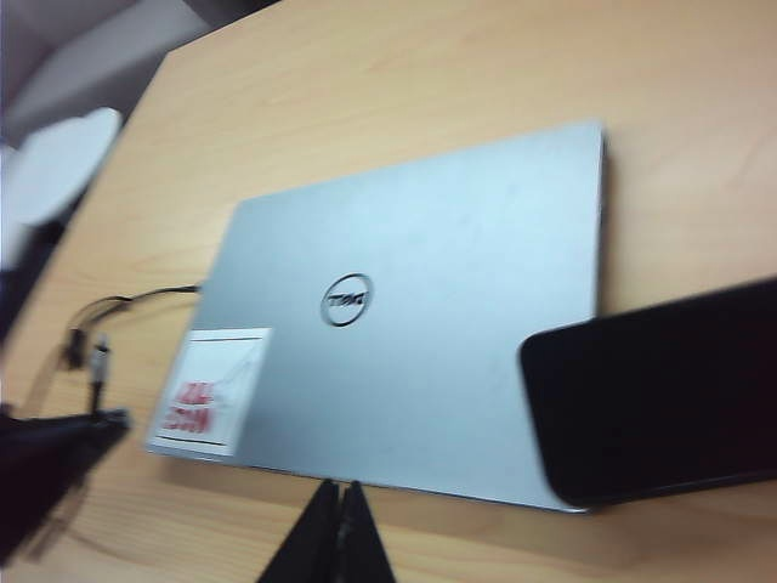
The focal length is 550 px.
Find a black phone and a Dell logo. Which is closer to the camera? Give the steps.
Black phone: at (653, 400), depth ≈ 23.3 cm
Dell logo: at (346, 298), depth ≈ 37.0 cm
Depths: 23.3 < 37.0
Answer: black phone
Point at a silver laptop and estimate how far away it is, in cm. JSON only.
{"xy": [373, 300], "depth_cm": 35.6}
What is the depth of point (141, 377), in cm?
48.6
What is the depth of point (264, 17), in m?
0.771
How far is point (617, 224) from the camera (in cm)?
31.6
